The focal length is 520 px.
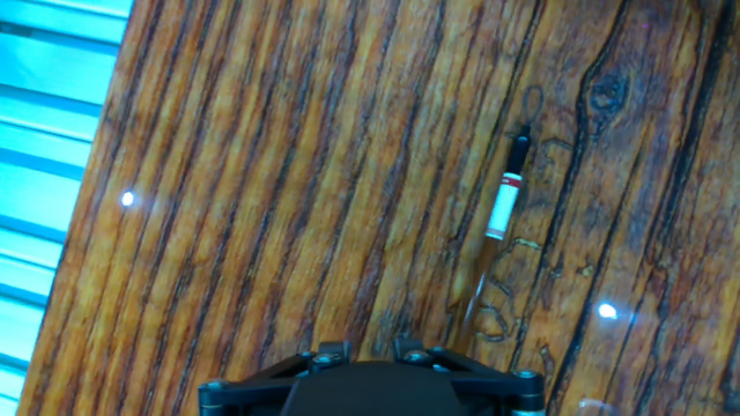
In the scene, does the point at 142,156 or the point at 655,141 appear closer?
the point at 655,141

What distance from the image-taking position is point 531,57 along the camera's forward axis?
11.52 inches

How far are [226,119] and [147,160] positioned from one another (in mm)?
54

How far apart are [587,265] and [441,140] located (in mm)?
104

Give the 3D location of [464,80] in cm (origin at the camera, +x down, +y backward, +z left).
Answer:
(-7.7, -29.6, -5.1)

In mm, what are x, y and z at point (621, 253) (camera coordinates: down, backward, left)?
(20, -279, -131)

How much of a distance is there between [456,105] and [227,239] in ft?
0.50

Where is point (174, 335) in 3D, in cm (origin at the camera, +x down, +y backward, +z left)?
(7.0, -30.3, 11.6)

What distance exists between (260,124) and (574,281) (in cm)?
19.7

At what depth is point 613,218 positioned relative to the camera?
28.1cm

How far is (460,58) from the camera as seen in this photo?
297 mm

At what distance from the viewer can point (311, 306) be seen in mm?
296

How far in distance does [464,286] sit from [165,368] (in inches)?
6.98

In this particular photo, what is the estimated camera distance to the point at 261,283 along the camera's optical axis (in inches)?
11.81

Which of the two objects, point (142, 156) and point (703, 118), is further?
point (142, 156)

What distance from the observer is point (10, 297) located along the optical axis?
319 mm

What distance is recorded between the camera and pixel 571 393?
276 millimetres

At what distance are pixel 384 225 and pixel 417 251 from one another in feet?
0.08

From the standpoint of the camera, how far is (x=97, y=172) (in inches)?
12.50

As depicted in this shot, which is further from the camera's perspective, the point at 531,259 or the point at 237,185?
the point at 237,185

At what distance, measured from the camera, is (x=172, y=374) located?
0.989 feet
